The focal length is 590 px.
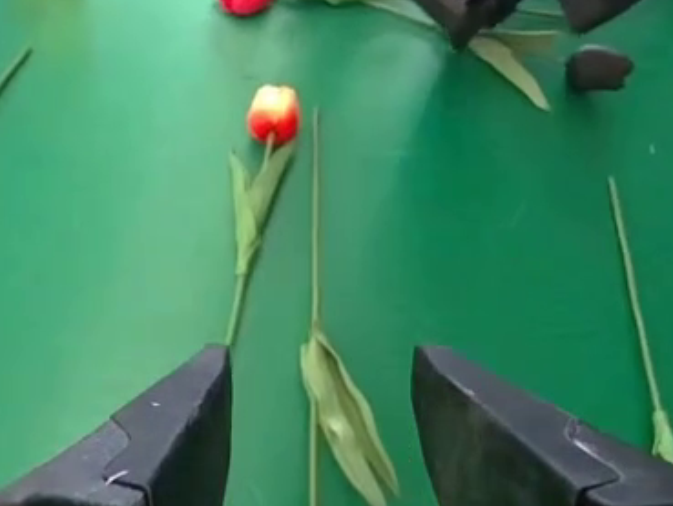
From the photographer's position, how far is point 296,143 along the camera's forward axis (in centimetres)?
42.7

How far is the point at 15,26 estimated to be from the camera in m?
0.435

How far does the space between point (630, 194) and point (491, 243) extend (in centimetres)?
12.6

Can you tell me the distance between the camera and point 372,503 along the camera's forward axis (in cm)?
30.1

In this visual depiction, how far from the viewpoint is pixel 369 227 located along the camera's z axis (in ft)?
1.324

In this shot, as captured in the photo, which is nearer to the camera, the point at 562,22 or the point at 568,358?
the point at 568,358

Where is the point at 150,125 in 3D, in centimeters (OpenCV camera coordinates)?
(-13.3, -9.1, 41.2)

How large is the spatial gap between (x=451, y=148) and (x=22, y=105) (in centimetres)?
31.3

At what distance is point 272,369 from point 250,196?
0.385ft

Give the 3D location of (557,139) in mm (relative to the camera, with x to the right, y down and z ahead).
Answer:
(168, -87, 478)

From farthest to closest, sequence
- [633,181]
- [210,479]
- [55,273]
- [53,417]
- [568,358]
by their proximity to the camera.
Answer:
[633,181]
[568,358]
[55,273]
[53,417]
[210,479]

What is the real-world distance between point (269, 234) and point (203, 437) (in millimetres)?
312

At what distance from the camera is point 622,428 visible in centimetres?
36.6

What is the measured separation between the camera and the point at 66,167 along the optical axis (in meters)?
0.381

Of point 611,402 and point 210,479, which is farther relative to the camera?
point 611,402

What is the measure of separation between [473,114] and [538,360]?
0.200 meters

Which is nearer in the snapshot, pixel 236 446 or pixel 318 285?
pixel 236 446

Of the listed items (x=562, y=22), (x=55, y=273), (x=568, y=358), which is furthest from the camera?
(x=562, y=22)

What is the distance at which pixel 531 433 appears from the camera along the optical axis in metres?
0.072

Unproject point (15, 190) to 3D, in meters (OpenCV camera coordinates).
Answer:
(-0.210, -0.041, 0.365)

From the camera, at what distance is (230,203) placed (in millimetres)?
392

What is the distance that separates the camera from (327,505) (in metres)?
0.310

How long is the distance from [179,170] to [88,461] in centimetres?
35.5
